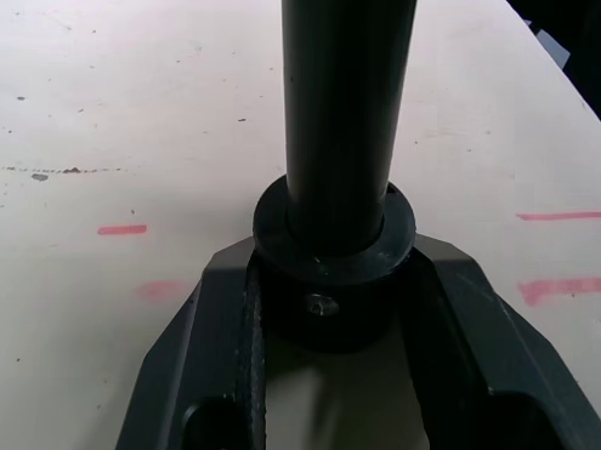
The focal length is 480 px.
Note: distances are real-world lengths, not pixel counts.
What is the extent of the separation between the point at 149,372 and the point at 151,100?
4.05 inches

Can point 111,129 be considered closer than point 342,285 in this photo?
No

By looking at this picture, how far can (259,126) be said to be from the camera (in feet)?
0.453

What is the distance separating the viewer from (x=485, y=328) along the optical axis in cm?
6.6

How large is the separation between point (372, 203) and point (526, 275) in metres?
0.055

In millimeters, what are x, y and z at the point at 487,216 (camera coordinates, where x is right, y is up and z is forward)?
(47, 2, 121)

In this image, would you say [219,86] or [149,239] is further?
[219,86]

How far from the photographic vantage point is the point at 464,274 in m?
0.075

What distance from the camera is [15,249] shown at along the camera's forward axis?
0.107 meters

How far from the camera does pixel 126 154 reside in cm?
12.8

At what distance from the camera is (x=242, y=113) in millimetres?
142

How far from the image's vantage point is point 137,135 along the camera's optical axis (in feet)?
0.437

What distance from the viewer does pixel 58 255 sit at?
0.347 ft

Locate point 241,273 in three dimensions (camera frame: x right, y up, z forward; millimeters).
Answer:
(-9, -8, 75)

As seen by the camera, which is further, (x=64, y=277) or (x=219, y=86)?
(x=219, y=86)

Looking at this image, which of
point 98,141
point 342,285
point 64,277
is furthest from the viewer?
point 98,141

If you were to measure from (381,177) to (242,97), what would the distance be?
87 mm

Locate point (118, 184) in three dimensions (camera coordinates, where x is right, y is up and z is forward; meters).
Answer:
(-0.047, 0.010, 0.120)

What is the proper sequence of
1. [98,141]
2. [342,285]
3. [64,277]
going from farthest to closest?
1. [98,141]
2. [64,277]
3. [342,285]

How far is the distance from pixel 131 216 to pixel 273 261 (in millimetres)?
52

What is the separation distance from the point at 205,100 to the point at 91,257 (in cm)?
6.3

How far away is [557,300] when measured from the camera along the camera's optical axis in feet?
0.347
